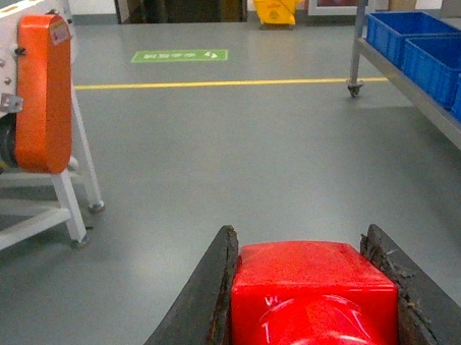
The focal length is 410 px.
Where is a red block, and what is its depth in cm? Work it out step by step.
Location: (313, 305)
Opposite edges: (232, 313), (397, 313)
Apparent size = 397 − 232 = 165 px
Physical size ≈ 2.8 cm
Depth = focal length × physical size / apparent size = 410 × 2.8 / 165 = 7.0 cm
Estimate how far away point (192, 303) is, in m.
0.07
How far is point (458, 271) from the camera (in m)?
1.42
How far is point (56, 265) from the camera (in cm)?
143.6
